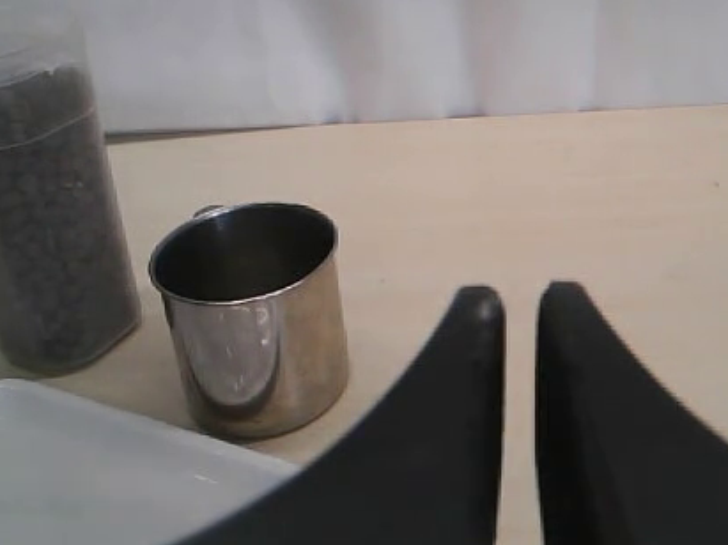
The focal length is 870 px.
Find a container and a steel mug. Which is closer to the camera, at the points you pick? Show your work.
Container: pixel (15, 135), depth: about 39.0 cm
Steel mug: pixel (247, 280), depth: about 44.2 cm
Comparison: 39.0 < 44.2
Closer to the camera: container
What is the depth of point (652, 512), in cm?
6.3
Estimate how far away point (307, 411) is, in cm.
40.9
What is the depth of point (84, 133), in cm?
41.9
